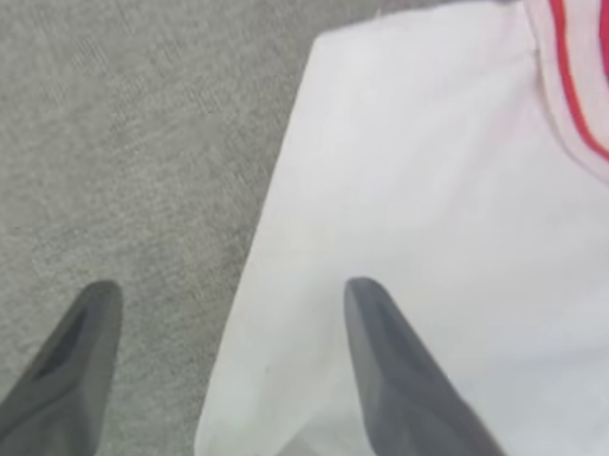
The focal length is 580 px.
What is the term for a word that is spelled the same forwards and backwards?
Such a word is called a palindrome.
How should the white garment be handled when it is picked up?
It should be pinched gently at a fold or edge and lifted slowly, so that the fabric is neither stretched nor snagged.
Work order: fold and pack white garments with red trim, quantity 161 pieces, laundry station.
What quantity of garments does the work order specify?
161 pieces
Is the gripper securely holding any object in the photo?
No, the gripper's fingers appear to be open with nothing securely held between them.
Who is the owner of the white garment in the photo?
The photo does not show who owns the white garment, so I cannot tell.
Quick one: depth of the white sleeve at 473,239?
14 centimeters
